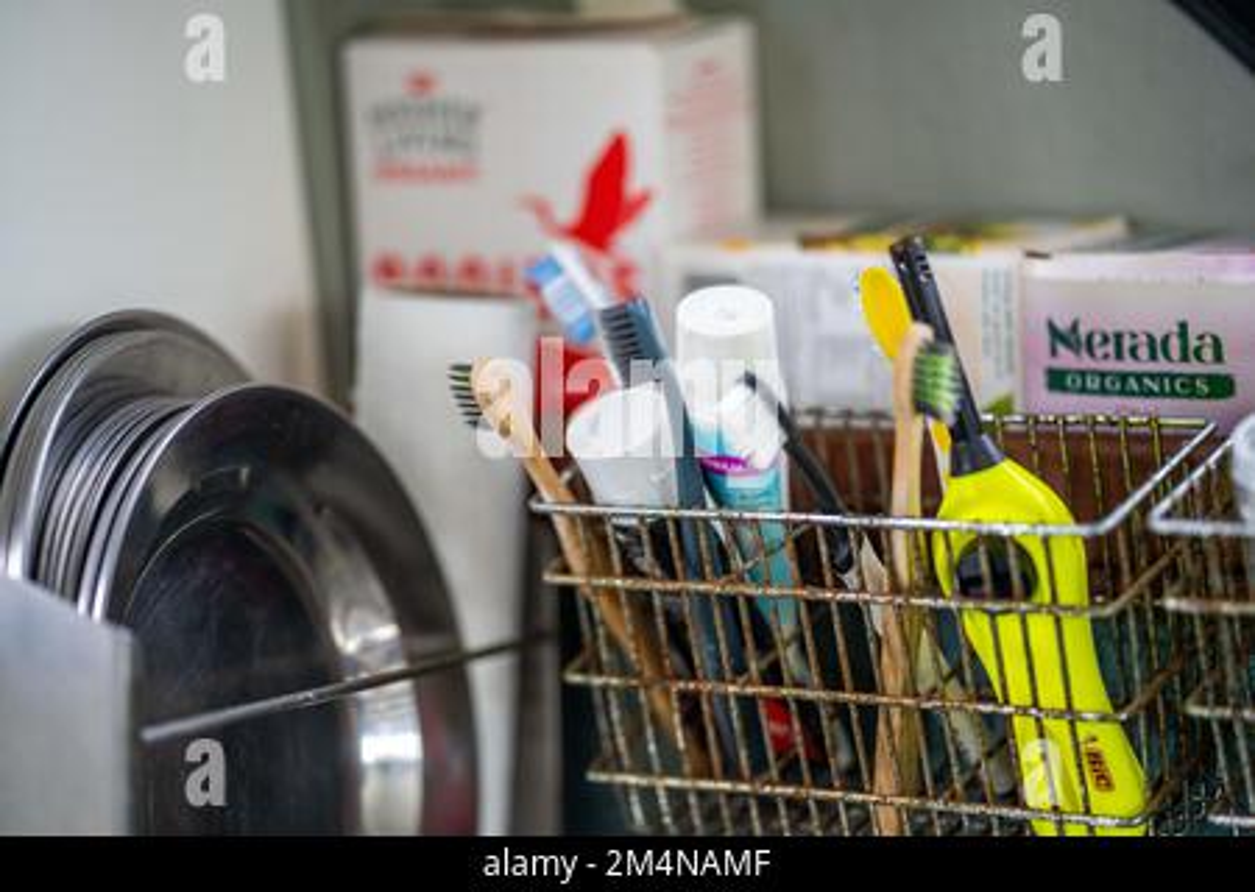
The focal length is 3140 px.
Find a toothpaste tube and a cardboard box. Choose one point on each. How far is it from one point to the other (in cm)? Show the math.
Toothpaste tube: pixel (743, 433), depth ~ 113.2 cm
Cardboard box: pixel (838, 313), depth ~ 126.2 cm
Difference in the image plane ~ 6.5 cm
Depth difference = 126.2 - 113.2 = 13.0 cm
Straight-line distance = sqrt(difference in the image plane**2 + depth difference**2) = sqrt(6.5**2 + 13.0**2) = 14.5 cm
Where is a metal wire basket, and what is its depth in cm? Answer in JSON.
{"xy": [896, 650], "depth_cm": 112.9}
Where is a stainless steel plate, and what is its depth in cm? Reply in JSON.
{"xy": [291, 614], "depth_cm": 123.3}
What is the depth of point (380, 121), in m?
1.357
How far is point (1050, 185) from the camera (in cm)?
130.2
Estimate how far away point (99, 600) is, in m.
1.106
